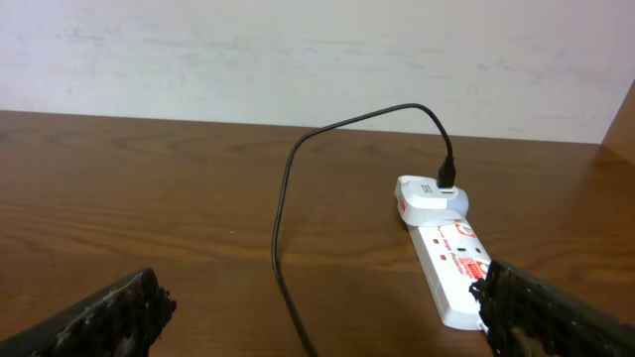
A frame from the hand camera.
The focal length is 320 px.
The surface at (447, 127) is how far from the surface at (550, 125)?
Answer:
Roughly 19.7 cm.
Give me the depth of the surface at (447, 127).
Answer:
Roughly 62.4 cm.
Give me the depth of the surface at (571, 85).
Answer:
Roughly 57.8 cm.
